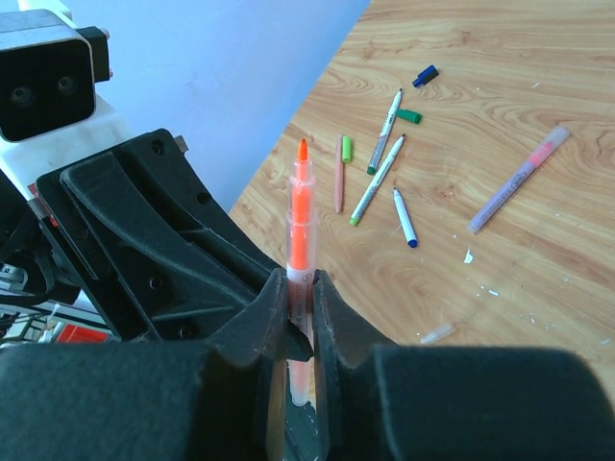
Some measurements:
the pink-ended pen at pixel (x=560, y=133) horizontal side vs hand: right
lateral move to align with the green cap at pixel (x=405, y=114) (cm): 14 to the right
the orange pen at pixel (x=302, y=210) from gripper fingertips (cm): 4
